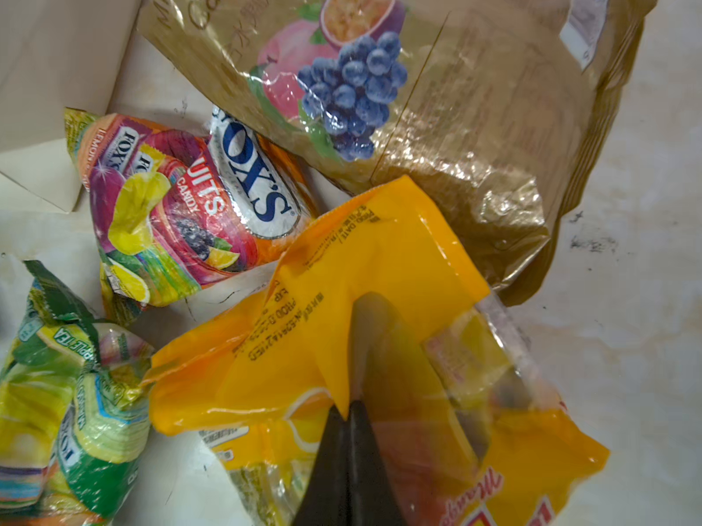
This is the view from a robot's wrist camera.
If you measured from the camera, would point 59,182 or point 521,174 be closer?

Point 521,174.

What's the z-distance of the orange-pink packet at pixel 184,214 from the camera (cm)? Roughly is fine.

16 cm.

Relative to the gold-brown packet at pixel 463,136, how far back does point 212,184 sit (cm)? Roughly is fine.

3 cm.

Find the depth of point 191,233. [cm] Roughly is fine.

16 cm.

Depth estimate for point 243,293, please. [cm] Roughly is fine.

20 cm.

